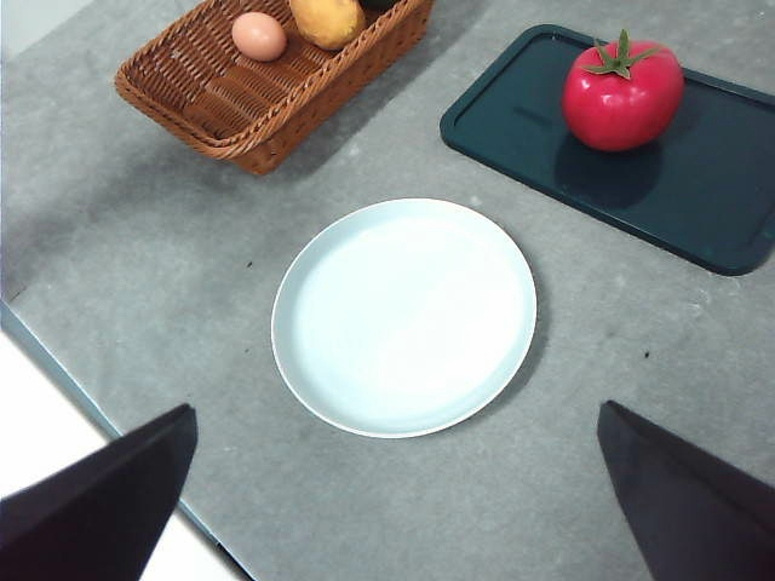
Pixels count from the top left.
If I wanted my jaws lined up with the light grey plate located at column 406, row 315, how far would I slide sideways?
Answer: Around 0.6 cm right.
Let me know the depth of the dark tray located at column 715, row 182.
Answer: I'd say 39.6 cm.
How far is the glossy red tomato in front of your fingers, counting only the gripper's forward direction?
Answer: I'd say 29.3 cm.
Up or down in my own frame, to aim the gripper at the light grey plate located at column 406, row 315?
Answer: Go down.
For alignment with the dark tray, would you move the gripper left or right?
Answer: right
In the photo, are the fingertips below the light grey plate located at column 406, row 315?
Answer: Yes.
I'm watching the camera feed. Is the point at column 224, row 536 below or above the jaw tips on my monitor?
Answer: The point at column 224, row 536 appears below the jaw tips in the picture.
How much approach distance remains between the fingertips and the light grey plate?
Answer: 25.3 cm forward.
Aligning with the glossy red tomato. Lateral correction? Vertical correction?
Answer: Just 15.2 cm right and 5.9 cm up.
